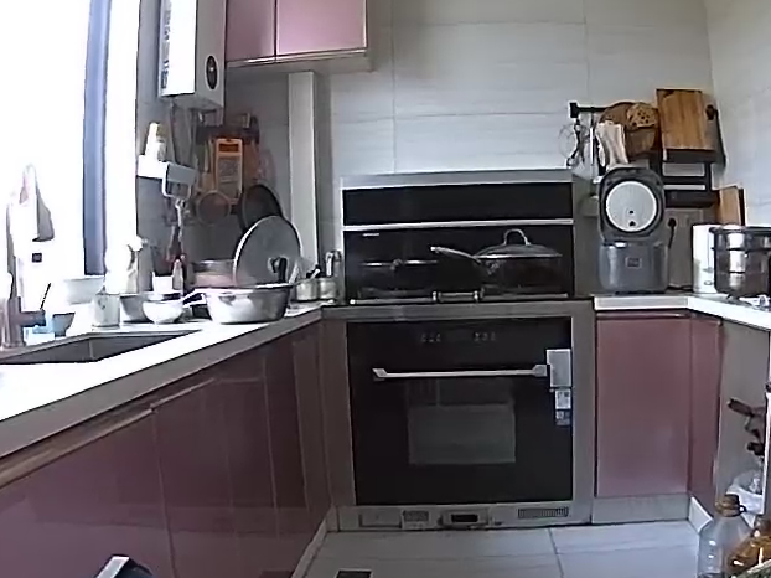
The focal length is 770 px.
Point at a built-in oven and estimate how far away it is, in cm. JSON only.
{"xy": [466, 408], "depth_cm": 257.2}
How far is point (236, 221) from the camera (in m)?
2.854
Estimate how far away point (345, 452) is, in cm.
258.1
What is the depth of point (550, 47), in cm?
296.5
